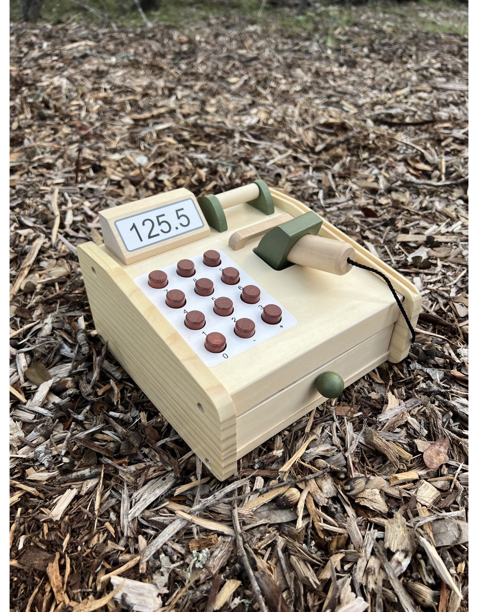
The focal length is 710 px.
* **longest extent of the white keypad panel seen at (x=209, y=311):** 10.8 cm
* **width across the wooden toy cash register:** 20.9 cm
